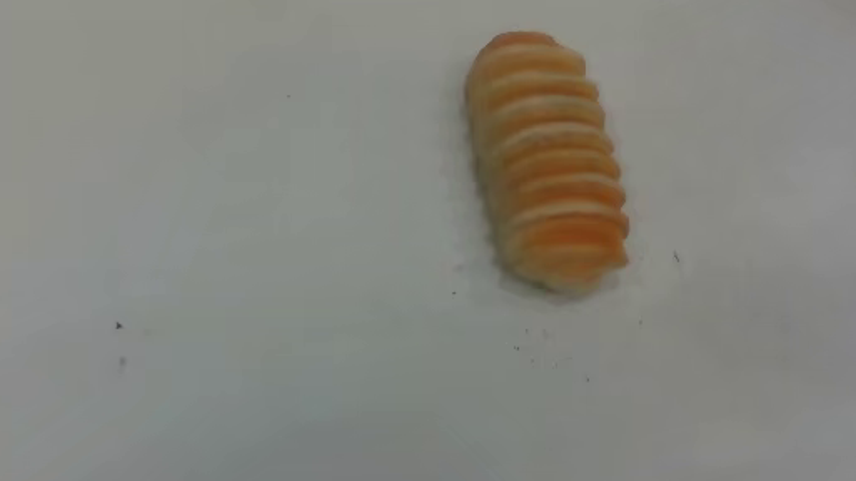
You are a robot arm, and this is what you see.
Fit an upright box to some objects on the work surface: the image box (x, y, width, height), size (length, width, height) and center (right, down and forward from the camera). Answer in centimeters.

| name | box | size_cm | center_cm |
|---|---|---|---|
| golden brown bread roll | [466, 32, 163, 260] | [13.9, 6.1, 4.0] | [5.5, -3.4, 51.6] |

